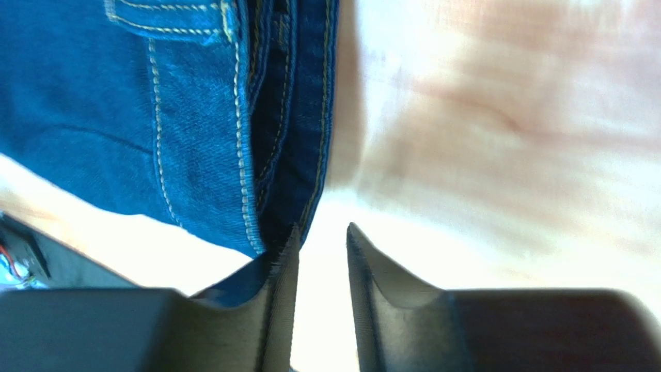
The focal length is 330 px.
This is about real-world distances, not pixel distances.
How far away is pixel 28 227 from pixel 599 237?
1.672 feet

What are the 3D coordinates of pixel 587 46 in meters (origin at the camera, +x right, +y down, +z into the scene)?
(0.078, -0.041, 0.098)

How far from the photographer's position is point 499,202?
0.13 meters

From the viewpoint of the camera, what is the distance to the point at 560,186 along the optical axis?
0.395ft

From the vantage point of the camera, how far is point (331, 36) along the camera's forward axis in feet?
0.41

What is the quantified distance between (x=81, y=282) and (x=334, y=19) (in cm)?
42.1

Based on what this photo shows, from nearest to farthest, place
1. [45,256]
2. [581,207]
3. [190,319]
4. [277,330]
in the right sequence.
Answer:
[190,319]
[277,330]
[581,207]
[45,256]

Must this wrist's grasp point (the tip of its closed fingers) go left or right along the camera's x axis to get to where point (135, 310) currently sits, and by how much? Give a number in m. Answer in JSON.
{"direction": "left", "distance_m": 0.018}

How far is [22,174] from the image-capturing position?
1.021ft

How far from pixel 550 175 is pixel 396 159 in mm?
57

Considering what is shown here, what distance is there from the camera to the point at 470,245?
0.15 meters

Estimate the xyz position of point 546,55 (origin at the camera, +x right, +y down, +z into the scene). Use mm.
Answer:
(69, -40, 103)

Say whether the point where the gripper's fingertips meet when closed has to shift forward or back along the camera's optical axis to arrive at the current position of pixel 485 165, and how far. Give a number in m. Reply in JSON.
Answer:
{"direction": "back", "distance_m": 0.021}

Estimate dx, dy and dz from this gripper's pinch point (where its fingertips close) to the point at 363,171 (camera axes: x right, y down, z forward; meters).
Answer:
(0.018, -0.023, 0.003)

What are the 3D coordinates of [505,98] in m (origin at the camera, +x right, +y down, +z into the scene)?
(0.062, -0.030, 0.114)

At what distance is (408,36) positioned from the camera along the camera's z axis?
116 mm

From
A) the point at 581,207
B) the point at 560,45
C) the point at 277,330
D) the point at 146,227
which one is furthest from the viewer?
the point at 146,227

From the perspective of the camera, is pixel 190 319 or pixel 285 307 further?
pixel 285 307

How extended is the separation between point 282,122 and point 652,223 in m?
0.14

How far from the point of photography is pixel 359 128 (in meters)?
0.14

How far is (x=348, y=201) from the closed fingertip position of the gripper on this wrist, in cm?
2.1

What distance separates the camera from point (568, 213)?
0.407ft

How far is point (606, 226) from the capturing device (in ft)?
0.40

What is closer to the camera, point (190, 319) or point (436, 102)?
point (190, 319)

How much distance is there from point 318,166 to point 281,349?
8.5 cm

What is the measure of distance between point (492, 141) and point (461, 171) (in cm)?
1.7

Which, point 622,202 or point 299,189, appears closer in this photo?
point 622,202
